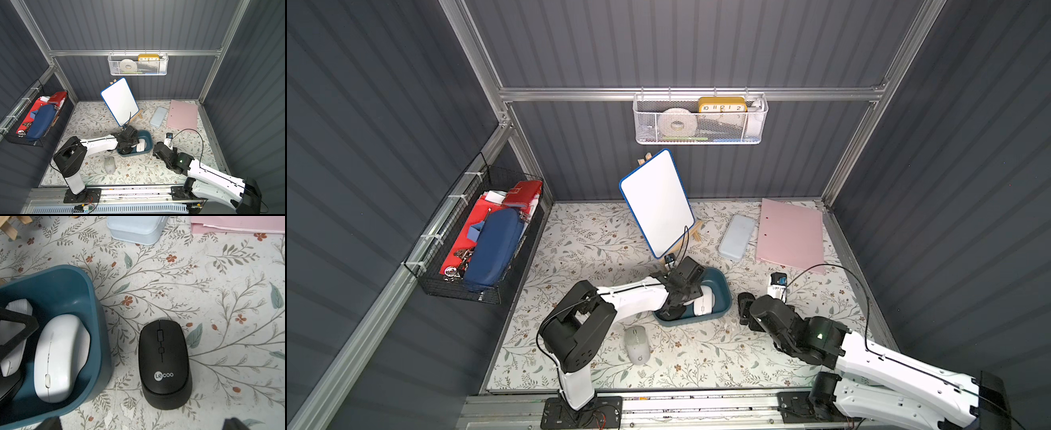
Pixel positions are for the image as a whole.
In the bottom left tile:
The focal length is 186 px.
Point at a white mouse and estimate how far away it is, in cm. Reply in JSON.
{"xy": [58, 359], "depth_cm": 23.1}
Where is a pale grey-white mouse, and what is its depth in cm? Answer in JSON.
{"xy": [14, 360], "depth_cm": 21.8}
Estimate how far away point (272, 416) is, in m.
0.20
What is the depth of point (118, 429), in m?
0.22
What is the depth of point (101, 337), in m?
0.20
